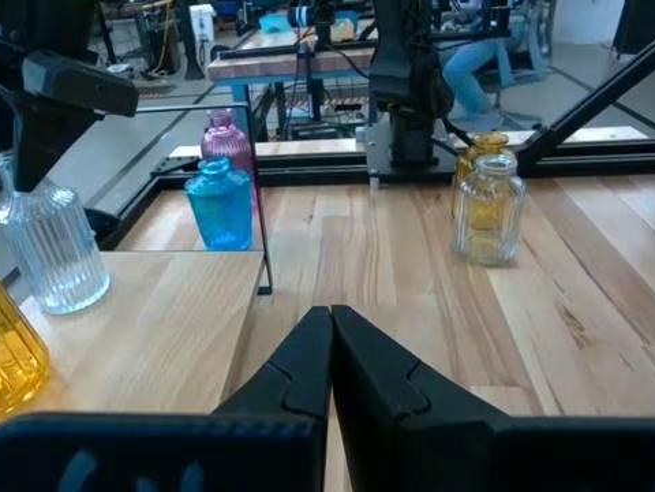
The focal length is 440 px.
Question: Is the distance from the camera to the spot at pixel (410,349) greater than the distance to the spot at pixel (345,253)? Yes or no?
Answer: no

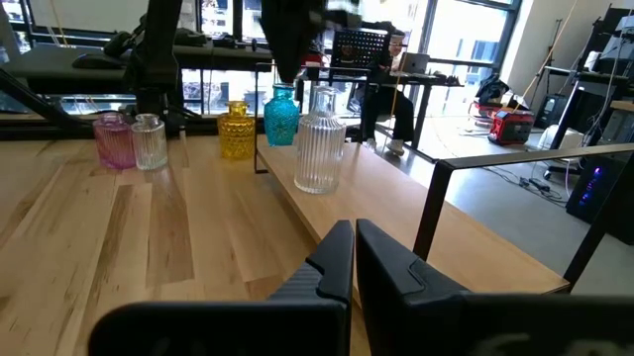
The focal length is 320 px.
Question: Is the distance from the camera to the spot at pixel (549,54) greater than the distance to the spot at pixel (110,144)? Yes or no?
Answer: yes

